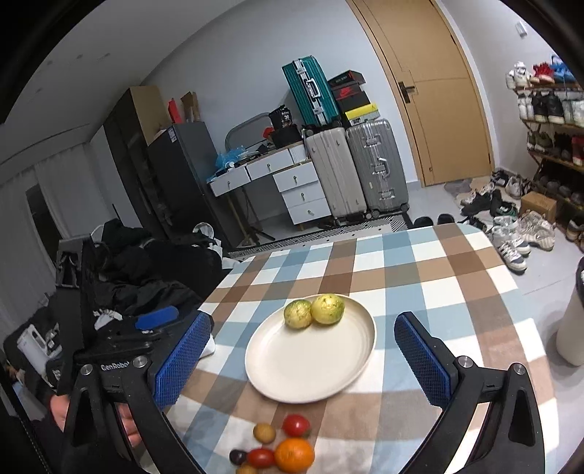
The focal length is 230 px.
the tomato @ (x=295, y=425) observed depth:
19cm
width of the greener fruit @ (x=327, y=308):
5cm
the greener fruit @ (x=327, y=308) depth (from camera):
32cm
